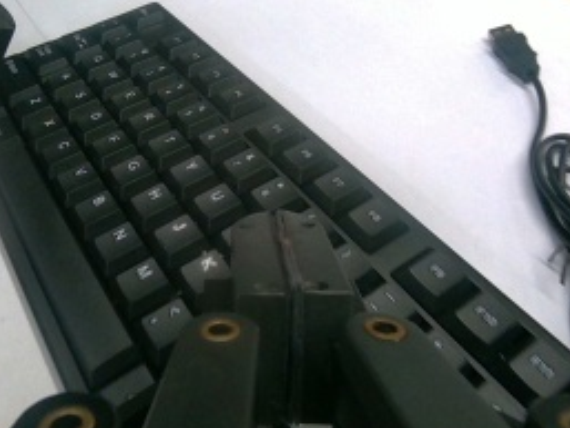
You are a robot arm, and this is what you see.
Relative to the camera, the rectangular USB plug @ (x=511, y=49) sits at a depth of 275 millimetres.
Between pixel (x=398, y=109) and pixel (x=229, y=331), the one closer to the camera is pixel (x=229, y=331).
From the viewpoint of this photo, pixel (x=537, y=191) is 214 millimetres away.
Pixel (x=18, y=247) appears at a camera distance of 165 millimetres.
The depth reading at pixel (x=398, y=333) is 72 millimetres.
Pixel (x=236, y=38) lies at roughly 283 millimetres from the camera.
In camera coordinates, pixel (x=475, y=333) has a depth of 145 millimetres.
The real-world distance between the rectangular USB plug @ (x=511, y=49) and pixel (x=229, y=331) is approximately 263 millimetres.
